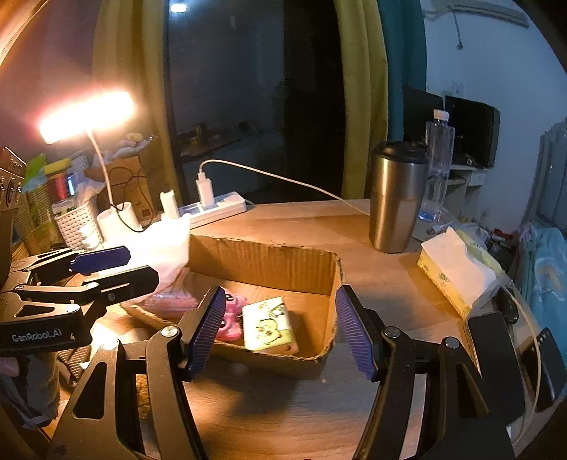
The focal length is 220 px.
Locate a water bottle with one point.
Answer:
(438, 166)

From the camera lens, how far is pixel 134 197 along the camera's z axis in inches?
17.09

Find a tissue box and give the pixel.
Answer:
(457, 276)

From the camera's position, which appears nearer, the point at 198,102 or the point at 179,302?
the point at 179,302

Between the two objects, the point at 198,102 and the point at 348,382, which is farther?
the point at 198,102

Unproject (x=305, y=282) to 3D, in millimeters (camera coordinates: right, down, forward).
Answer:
(31, 62, 260)

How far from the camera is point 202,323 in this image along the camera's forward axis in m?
0.084

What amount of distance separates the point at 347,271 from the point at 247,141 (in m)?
0.659

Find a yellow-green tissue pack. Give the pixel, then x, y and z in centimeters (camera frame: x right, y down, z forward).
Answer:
[269, 326], at (-1.0, 9.2, 19.8)

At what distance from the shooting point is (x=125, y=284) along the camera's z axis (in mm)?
107

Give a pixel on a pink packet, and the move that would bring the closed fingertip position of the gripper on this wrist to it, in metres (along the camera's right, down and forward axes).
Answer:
(170, 301), offset (-0.130, 0.046, 0.095)

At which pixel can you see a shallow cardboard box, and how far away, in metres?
[262, 262], 0.264 metres

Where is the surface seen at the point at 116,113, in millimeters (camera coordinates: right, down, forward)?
(-246, -177, 222)

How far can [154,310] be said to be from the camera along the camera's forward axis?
213 millimetres

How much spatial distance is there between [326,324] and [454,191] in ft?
4.687

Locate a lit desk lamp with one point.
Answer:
[85, 117]

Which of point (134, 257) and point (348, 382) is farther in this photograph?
point (134, 257)

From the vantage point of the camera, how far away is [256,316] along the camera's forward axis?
0.215m

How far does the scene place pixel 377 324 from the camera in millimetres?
82

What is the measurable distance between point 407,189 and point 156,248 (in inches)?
13.15

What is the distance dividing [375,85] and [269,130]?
482 millimetres

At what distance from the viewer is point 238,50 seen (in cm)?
60.1

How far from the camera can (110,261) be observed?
151 mm
